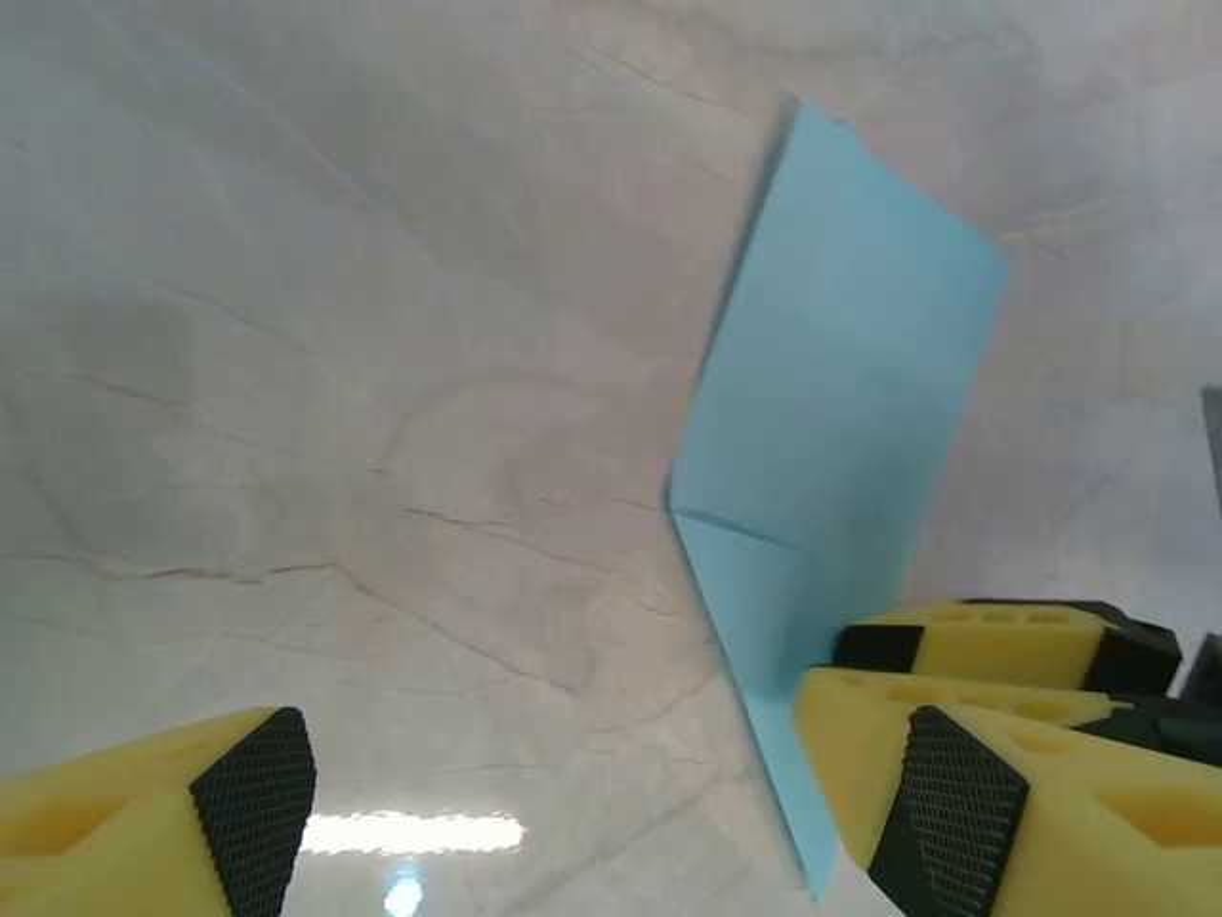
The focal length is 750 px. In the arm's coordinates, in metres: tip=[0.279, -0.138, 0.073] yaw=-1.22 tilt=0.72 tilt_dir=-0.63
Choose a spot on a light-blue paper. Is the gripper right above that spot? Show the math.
Light-blue paper: pixel (850, 339)
Spot straight below the gripper: (422, 630)
Error right in the picture: about 0.119 m
Error up in the picture: about 0.058 m
Picture right, in the arm's axes = (cos(yaw), sin(yaw)) = (cos(-1.22), sin(-1.22)) = (0.344, -0.939)
Picture up, in the arm's axes = (-sin(yaw), cos(yaw)) = (0.939, 0.344)
Move = error right * picture right + error up * picture up = 0.119 * (0.344, -0.939) + 0.058 * (0.939, 0.344) = (0.095, -0.092) m
Target = tip + move = (0.279, -0.138) + (0.095, -0.092) = (0.374, -0.230) m
Length of the move = sqrt(0.095^2 + (-0.092)^2) = 0.132 m
Lined up (within 0.02 m)? 0.132 >= 0.02, so no
